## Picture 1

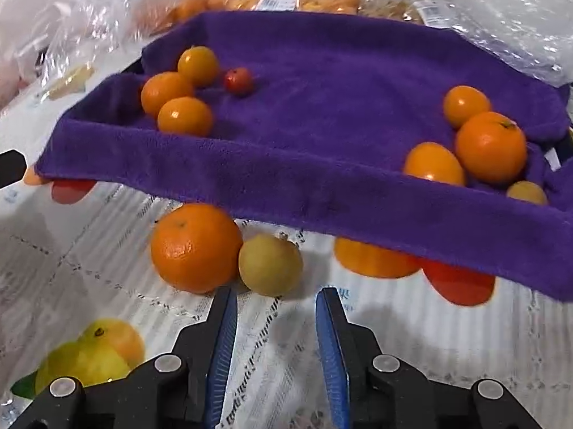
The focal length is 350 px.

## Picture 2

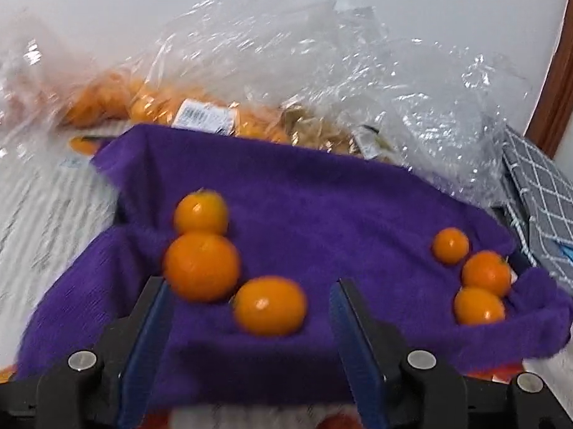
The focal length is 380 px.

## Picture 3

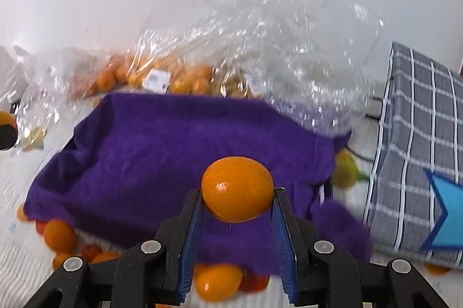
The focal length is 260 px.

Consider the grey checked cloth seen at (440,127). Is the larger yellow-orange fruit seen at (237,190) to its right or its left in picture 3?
left
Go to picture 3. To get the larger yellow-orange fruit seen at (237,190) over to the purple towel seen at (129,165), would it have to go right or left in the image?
left
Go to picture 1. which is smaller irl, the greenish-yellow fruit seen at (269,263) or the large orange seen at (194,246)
the greenish-yellow fruit
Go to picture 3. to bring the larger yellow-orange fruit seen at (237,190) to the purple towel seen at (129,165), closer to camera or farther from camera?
farther
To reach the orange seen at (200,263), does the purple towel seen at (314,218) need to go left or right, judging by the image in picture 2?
left
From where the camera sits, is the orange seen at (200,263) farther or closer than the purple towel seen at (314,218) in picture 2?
closer
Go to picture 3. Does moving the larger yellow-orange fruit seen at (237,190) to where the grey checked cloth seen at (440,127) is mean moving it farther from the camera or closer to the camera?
farther
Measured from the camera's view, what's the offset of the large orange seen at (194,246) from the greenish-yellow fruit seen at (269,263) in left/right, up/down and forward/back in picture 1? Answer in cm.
3.1 cm to the left, 0.7 cm up, 0.3 cm back
